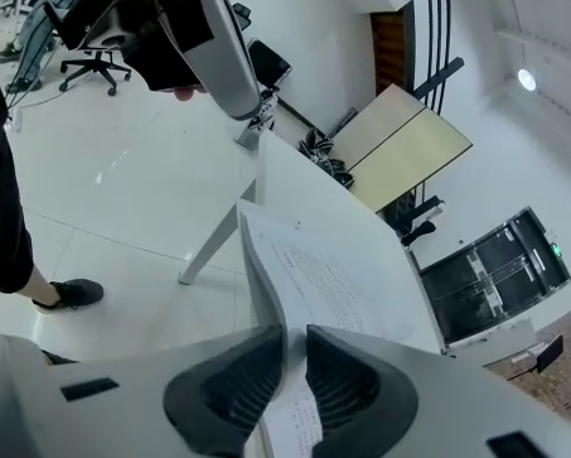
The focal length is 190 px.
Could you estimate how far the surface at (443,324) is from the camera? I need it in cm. Approx. 329.6 cm
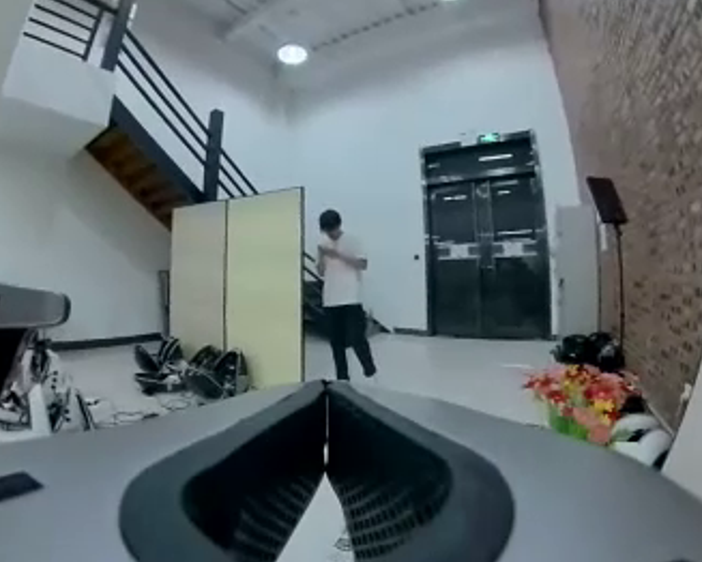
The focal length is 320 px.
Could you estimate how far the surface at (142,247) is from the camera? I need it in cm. Approx. 415.2 cm
